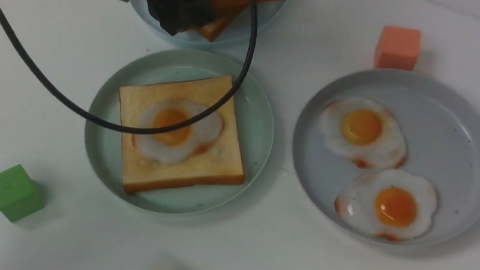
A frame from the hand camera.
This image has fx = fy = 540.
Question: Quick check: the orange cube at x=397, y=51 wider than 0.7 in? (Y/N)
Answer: Y

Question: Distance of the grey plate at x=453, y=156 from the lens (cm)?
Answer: around 52.3 cm

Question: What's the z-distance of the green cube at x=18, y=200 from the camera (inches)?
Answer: around 19.5 in

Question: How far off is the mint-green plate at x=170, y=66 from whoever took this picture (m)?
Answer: around 0.576 m

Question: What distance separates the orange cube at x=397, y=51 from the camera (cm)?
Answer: around 53.7 cm

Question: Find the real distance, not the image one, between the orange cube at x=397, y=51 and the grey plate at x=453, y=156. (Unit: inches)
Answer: around 4.6 in

